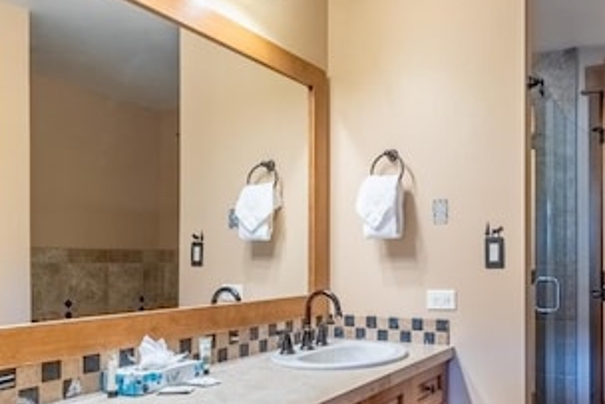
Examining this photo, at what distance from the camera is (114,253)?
1.82 m

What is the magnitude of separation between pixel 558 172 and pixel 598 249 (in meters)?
0.56

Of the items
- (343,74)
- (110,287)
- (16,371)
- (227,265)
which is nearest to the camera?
(16,371)

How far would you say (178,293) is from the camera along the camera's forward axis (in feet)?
6.45

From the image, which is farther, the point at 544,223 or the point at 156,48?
the point at 544,223

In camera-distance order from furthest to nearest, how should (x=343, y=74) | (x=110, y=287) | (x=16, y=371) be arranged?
(x=343, y=74), (x=110, y=287), (x=16, y=371)

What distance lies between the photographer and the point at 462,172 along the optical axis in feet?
7.31

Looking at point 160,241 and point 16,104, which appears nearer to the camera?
point 16,104

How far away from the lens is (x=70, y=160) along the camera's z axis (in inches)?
68.3

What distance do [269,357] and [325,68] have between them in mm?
1281

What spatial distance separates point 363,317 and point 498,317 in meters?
0.59

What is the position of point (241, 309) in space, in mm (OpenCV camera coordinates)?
(-207, 398, 2140)

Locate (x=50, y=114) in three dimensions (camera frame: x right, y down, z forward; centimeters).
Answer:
(-65, -22, 170)

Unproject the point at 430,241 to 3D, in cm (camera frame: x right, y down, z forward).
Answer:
(53, 16, 228)

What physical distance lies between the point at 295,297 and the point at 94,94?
105cm

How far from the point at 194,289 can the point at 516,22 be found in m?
1.54

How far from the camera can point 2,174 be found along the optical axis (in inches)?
62.1

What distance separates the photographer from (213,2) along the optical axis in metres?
2.15

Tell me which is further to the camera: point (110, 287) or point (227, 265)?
point (227, 265)

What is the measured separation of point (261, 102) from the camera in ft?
7.84

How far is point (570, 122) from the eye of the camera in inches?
128

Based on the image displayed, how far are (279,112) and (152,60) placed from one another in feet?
1.97

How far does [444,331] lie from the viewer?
7.23ft
